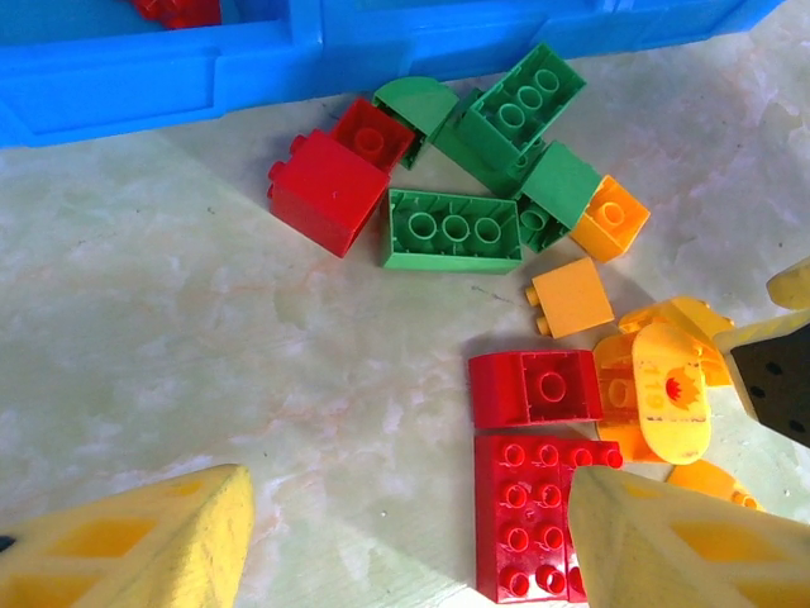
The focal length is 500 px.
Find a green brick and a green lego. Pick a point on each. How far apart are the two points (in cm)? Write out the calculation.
Green brick: pixel (439, 233), depth ~ 22.6 cm
Green lego: pixel (420, 101), depth ~ 22.8 cm
Difference across the image ~ 6.1 cm
Depth difference = 22.8 - 22.6 = 0.2 cm
Straight-line distance = sqrt(difference across the image**2 + depth difference**2) = sqrt(6.1**2 + 0.2**2) = 6.1 cm
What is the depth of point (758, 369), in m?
0.19
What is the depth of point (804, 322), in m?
0.18
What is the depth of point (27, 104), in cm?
16.6
